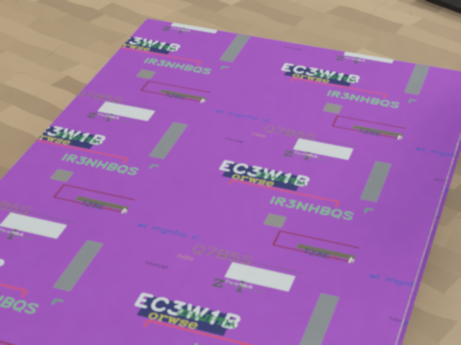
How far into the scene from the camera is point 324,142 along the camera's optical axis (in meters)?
0.414

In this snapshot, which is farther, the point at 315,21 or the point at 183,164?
the point at 315,21

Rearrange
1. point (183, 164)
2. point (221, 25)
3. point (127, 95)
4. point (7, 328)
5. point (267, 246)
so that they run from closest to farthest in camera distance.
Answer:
point (7, 328) < point (267, 246) < point (183, 164) < point (127, 95) < point (221, 25)

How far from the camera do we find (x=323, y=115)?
43.1cm

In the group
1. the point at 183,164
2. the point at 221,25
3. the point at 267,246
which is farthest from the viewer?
the point at 221,25

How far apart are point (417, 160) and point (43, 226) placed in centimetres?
13.7

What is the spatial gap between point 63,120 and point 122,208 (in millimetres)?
63

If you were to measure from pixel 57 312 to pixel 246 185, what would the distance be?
3.52 inches

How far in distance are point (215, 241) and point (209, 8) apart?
8.34 inches

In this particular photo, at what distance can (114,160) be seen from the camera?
40.2 centimetres

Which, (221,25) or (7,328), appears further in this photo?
(221,25)

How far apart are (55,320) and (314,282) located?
8.1cm

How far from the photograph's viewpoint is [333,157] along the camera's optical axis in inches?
15.98

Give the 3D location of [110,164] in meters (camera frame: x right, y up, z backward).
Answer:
(-0.043, 0.003, -0.399)

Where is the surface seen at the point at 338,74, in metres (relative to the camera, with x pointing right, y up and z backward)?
(0.045, 0.041, -0.458)

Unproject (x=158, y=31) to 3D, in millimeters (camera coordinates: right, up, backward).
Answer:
(-32, 62, -488)

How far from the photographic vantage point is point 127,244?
0.361 metres

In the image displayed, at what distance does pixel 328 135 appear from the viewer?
41.9 centimetres

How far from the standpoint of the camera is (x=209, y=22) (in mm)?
534

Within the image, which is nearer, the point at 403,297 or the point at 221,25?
the point at 403,297

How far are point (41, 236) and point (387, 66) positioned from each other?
17.6 centimetres

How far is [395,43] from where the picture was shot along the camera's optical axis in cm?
52.0

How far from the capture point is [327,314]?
334 millimetres
